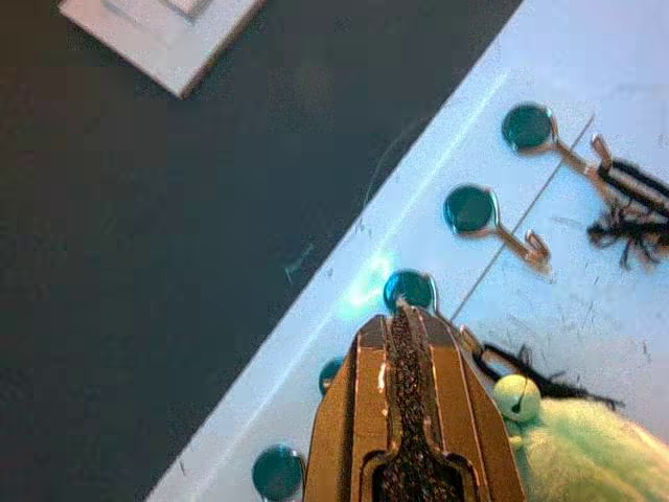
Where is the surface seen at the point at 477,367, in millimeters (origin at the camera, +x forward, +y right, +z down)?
(155, 49, 43)

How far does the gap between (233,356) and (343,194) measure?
0.266 feet

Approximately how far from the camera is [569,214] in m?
0.164

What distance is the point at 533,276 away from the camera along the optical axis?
16.1cm

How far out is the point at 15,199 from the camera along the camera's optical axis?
199 mm

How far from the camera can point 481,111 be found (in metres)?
0.177

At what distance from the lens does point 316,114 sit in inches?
7.42

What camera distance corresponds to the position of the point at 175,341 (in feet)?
0.582

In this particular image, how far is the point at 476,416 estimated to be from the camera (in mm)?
74

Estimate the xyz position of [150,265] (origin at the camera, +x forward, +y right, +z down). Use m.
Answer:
(0.185, -0.084, 0.007)

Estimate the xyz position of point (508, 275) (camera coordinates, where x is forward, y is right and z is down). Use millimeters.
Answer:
(162, 64, 10)

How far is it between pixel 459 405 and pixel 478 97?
0.143 meters

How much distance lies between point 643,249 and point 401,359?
0.125 metres

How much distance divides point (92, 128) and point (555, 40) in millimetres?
213

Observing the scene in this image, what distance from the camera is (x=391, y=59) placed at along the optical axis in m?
0.189

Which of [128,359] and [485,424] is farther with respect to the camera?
[128,359]

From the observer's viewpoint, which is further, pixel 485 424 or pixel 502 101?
pixel 502 101

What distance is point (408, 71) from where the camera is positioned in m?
0.186

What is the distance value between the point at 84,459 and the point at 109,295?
0.068m

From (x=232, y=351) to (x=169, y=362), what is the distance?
2.8cm

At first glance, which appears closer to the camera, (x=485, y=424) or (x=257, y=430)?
(x=485, y=424)
